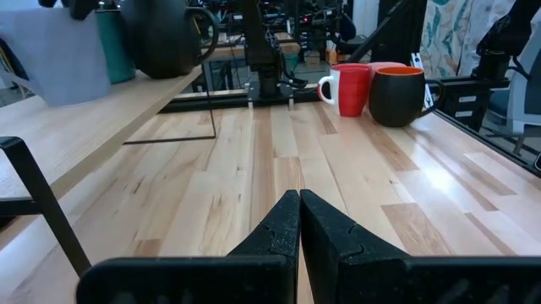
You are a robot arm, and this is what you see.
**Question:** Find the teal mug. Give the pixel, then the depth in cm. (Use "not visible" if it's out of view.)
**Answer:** (114,42), 37.6 cm

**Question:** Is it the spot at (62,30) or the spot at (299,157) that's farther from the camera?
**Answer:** the spot at (299,157)

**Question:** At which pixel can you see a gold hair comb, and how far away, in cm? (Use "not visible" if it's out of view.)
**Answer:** not visible

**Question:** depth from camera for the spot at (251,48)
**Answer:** approximately 64.9 cm

